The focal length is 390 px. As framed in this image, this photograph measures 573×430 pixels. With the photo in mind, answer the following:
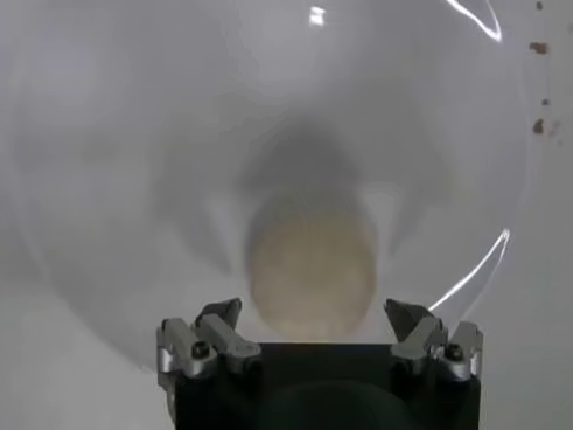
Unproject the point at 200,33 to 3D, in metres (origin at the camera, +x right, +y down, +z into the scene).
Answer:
(-0.054, -0.113, 0.243)

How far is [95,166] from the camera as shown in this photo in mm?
242

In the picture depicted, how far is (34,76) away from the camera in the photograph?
240 millimetres

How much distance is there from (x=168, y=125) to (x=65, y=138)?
0.203 feet

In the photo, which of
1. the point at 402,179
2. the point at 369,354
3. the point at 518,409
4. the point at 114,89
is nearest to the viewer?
the point at 369,354

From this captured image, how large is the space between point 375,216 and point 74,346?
0.706ft

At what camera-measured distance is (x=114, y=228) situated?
247 millimetres

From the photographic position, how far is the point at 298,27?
24.9 centimetres

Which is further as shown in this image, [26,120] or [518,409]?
[518,409]

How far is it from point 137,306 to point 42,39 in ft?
0.574

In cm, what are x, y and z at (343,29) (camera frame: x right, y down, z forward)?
(3.7, -12.0, 25.2)

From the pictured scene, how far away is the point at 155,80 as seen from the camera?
9.54 inches

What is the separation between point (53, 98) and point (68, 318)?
0.450 feet

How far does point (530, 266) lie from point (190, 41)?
28.3 cm

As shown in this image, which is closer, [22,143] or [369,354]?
[369,354]

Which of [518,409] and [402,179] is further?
[518,409]

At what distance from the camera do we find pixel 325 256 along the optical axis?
25.9 cm

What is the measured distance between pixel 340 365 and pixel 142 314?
0.153 meters

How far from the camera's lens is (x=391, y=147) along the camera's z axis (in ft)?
0.856

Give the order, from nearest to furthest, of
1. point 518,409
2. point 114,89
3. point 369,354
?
point 369,354, point 114,89, point 518,409

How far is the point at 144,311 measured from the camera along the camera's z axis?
25.3 cm

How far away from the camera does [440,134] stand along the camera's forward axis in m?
0.260

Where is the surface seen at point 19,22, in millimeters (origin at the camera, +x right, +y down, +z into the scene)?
(-162, -117, 239)
